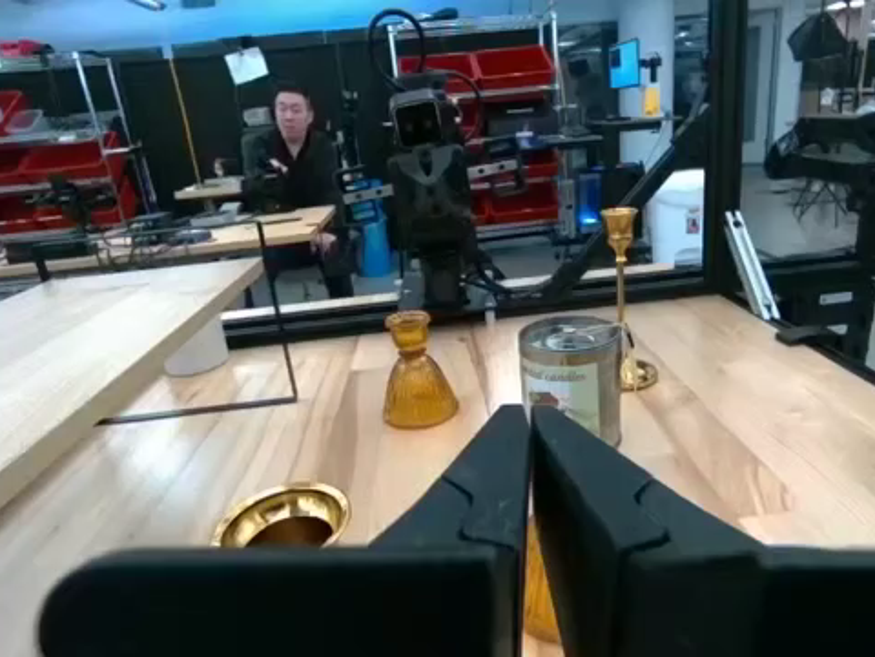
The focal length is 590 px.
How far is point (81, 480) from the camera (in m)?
0.484
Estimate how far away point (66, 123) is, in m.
4.283
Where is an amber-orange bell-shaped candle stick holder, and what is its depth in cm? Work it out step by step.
Location: (420, 395)
Opposite edges: (420, 311), (420, 427)
Size in pixels = 427 - 311 = 116 px
Physical size ≈ 10.2 cm
Depth = focal length · physical size / size in pixels = 590 · 10.2 / 116 = 51.9 cm
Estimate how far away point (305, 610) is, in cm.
3.5
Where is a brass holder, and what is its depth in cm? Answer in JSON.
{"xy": [638, 373], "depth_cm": 56.3}
